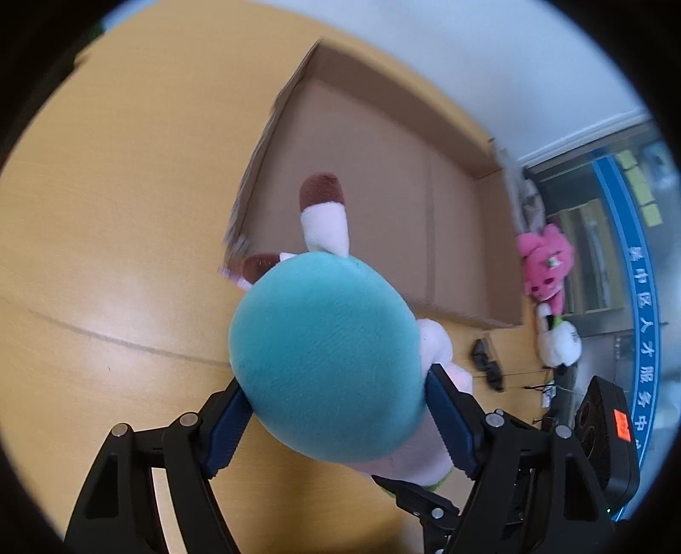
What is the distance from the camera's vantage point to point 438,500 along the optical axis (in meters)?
0.111

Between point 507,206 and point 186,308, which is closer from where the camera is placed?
point 186,308

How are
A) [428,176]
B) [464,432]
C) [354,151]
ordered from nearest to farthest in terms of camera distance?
[464,432] → [354,151] → [428,176]

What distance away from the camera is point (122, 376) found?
0.162 meters

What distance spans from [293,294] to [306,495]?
259 millimetres

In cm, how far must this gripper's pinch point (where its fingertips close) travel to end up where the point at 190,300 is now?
15.7

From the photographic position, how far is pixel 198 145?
0.222m

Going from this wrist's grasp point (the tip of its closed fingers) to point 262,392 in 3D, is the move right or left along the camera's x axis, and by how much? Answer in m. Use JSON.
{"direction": "left", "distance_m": 0.031}

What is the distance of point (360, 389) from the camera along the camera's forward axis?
9.4cm

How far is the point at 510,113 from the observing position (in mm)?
592

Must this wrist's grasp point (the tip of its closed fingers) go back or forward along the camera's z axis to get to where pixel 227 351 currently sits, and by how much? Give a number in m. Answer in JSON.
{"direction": "forward", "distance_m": 0.087}

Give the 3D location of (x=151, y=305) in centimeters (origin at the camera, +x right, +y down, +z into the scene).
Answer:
(-16.7, 1.0, 18.6)

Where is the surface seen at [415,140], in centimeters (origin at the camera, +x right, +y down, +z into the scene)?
(13.4, -27.7, 40.2)

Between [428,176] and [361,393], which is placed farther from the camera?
[428,176]

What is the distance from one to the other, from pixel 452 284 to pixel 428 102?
30.3 centimetres

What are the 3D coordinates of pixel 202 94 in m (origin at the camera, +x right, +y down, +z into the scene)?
(-0.178, -0.255, 0.226)

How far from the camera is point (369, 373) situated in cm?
9.4

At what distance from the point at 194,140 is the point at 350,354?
0.927 feet

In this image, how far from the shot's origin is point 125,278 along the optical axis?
0.573 feet

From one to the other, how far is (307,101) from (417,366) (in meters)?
0.369

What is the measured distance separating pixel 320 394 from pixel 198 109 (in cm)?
33.5

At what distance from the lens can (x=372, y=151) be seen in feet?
1.115

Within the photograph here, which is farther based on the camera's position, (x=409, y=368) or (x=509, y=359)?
(x=509, y=359)

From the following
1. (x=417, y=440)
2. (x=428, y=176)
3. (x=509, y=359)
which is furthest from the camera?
(x=509, y=359)

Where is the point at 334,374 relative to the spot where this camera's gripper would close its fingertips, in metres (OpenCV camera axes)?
(-0.002, -0.005, -0.036)

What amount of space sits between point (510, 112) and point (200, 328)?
3.383ft

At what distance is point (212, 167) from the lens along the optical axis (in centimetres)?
22.9
